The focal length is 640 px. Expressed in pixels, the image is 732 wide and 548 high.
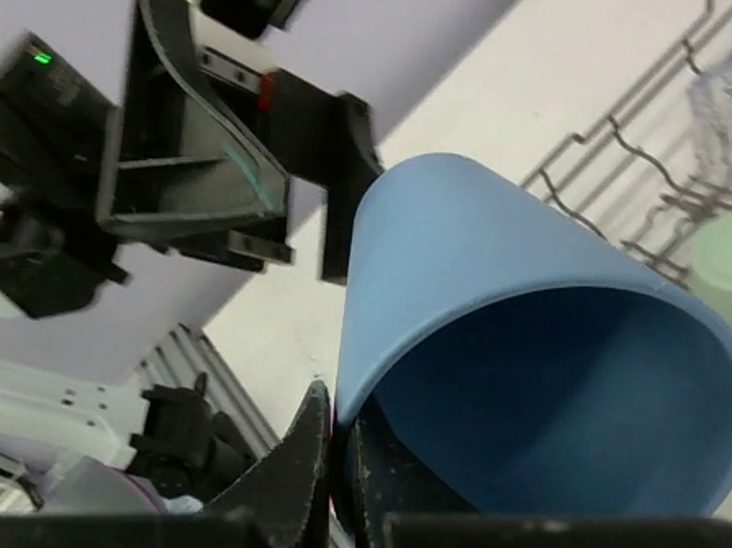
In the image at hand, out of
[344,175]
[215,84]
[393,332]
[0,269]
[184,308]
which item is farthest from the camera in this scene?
[184,308]

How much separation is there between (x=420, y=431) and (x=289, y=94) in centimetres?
20.0

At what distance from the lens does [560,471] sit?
161 millimetres

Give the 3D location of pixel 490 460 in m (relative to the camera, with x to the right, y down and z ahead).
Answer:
(0.034, 0.051, 0.172)

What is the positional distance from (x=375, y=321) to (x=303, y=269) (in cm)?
71.1

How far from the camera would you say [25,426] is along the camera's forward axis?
0.518 m

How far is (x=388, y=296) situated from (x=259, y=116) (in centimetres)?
20.3

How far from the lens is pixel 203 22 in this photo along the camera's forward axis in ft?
0.971

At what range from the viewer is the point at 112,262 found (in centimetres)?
37.2

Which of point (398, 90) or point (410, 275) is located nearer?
point (410, 275)

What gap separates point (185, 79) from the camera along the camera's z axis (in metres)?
0.241

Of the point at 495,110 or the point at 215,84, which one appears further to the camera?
the point at 495,110

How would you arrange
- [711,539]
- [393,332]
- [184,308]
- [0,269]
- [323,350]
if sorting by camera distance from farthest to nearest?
[184,308], [323,350], [0,269], [393,332], [711,539]

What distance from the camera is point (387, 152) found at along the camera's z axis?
0.886 meters

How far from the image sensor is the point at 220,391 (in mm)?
772

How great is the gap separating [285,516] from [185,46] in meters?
0.224

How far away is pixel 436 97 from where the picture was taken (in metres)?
0.900

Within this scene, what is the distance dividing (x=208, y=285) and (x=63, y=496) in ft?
1.121

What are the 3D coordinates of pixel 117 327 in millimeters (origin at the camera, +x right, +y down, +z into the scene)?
(-342, 74, 868)

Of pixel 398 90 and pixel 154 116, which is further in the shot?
pixel 398 90

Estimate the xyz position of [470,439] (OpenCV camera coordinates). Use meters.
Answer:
(0.029, 0.046, 0.178)

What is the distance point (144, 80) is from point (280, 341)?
1.782 ft

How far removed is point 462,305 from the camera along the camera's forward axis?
106 mm
